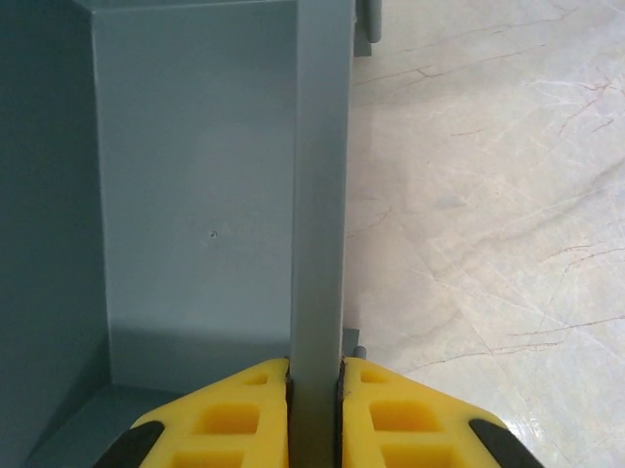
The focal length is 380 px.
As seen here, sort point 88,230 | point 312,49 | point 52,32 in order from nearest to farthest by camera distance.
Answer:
1. point 312,49
2. point 52,32
3. point 88,230

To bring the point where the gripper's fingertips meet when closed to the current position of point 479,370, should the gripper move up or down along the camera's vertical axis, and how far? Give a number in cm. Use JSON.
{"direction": "down", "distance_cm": 3.1}

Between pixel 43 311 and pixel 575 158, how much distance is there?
24.7 centimetres

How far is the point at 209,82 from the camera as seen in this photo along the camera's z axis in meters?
0.18

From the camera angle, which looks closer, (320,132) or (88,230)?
(320,132)

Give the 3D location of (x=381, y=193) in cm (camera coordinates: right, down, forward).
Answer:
(3.5, -2.0, 18.2)

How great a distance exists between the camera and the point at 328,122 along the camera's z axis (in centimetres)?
7.0

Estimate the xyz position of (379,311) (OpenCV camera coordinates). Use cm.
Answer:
(3.5, 3.8, 19.1)

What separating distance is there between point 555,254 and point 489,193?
0.04 m

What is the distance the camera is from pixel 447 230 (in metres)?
0.18

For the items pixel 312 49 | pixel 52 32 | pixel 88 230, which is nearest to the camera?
pixel 312 49

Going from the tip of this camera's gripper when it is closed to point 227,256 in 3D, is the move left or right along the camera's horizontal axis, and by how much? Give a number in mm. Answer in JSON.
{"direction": "left", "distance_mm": 43}

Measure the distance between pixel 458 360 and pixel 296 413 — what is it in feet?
0.45

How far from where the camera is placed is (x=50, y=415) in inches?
6.98

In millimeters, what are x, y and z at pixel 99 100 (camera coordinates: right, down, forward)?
(-107, -69, 195)

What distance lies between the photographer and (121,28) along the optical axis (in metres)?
0.19

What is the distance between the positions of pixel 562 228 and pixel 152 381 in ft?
0.73

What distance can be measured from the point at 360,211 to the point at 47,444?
0.593 ft

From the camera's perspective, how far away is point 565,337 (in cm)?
17.7

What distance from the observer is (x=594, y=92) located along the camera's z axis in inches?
6.37

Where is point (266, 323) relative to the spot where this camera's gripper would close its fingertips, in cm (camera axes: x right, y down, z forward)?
(-2.3, 1.0, 10.4)

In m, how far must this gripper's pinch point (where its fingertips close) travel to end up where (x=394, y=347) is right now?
0.11

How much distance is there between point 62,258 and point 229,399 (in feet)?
0.50

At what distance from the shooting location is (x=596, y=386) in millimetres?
178

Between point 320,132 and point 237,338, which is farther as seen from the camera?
point 237,338

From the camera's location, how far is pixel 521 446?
0.183ft

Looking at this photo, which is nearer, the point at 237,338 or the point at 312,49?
the point at 312,49
